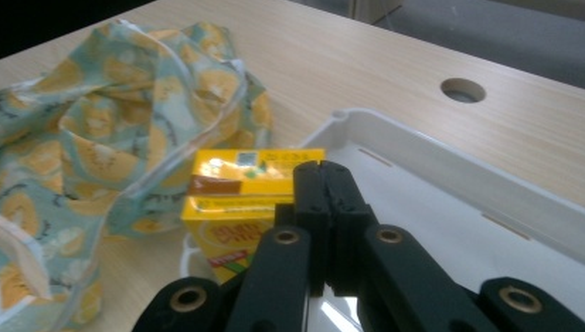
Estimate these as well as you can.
Q: Using depth, how far is the spot at pixel (558, 234) from the spot at pixel (106, 83) (centimetres)? Just the number.
A: 43.1
Q: Is it the spot at pixel (118, 189) or the spot at pixel (106, 83) that's farther from the camera?
A: spot at pixel (106, 83)
Q: I need to know which is nearer the camera, the spot at pixel (543, 205) or the spot at pixel (543, 67).
A: spot at pixel (543, 205)
Q: Nearer to camera: the spot at pixel (231, 9), or the spot at pixel (128, 44)?
A: spot at pixel (128, 44)
Q: How far from the camera would you say the spot at pixel (558, 234) is (centimetres)? Just the number.
A: 22.5
